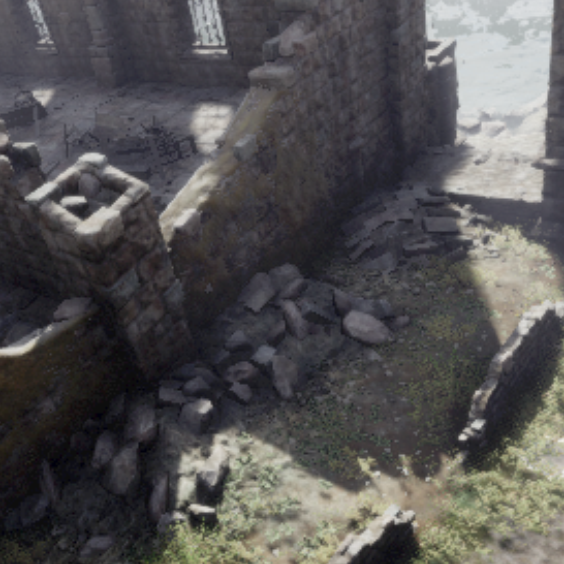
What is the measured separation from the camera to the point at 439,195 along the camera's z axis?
16.5 metres

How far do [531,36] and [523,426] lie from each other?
2723cm

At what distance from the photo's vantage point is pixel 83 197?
1012cm

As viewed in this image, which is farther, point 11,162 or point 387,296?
point 387,296

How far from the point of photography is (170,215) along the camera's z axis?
38.9 ft

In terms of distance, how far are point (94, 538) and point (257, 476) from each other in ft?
8.55

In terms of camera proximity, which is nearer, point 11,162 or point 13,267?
point 11,162

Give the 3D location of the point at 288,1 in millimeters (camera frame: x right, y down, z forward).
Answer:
(28, -5577, 13258)

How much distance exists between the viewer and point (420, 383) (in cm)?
1132

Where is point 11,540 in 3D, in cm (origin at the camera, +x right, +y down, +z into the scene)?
(-418, 397, 963)

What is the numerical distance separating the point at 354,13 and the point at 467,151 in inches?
199

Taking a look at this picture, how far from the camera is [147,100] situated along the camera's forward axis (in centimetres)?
2023

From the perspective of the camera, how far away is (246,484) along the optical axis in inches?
402

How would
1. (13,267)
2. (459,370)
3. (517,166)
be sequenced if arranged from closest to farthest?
(459,370) → (13,267) → (517,166)

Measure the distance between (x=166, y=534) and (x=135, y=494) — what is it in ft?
2.51

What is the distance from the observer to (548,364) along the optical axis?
11.6 metres

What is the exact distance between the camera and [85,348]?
10.3 meters

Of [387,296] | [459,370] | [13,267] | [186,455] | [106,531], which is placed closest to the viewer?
[106,531]

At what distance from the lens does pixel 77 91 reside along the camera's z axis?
72.8 ft

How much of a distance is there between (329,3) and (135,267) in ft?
23.6

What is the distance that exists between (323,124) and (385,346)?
5149mm

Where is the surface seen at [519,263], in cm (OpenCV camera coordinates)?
(474, -40, 1471)

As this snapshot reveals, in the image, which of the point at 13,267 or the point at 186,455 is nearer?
the point at 186,455
